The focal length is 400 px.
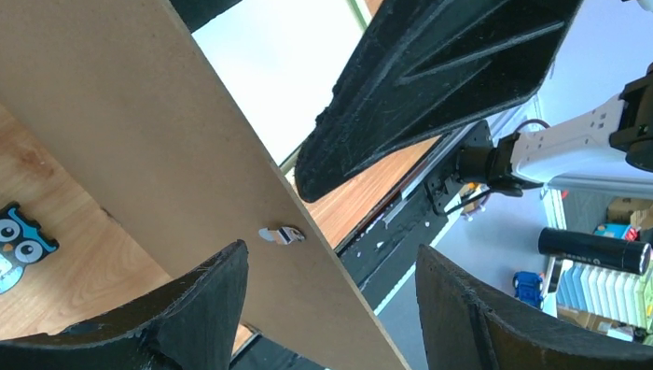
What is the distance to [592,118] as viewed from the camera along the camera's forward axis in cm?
43.3

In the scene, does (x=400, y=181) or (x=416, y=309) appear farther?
(x=416, y=309)

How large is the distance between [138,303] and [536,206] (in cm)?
98.3

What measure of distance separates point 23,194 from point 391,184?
17.36 inches

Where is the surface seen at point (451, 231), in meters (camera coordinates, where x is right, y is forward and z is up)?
(0.221, 0.710, -0.082)

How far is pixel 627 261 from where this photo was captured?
795 mm

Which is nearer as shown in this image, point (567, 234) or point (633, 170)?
point (633, 170)

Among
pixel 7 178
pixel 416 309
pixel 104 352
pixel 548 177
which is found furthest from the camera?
pixel 416 309

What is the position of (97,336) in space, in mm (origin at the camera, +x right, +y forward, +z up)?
(-37, 65, -25)

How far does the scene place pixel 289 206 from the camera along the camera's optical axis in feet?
0.477

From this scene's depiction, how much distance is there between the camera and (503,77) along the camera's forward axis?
113 mm

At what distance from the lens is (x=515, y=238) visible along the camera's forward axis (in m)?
0.865

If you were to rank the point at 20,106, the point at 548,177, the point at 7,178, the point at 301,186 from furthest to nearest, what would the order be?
the point at 548,177 > the point at 7,178 > the point at 20,106 > the point at 301,186

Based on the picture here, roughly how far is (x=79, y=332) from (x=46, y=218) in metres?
0.334

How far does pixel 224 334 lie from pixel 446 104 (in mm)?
91

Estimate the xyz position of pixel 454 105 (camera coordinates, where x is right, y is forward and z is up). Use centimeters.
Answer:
(3.6, 11.4, 2.2)

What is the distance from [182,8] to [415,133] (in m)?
0.096

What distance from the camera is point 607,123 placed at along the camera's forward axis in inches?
15.98

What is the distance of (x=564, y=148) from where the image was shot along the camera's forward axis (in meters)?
0.471

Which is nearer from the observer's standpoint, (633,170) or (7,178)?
(7,178)

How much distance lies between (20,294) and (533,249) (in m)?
0.947

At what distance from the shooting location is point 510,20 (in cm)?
10.0

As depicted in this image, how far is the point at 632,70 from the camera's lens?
721 mm
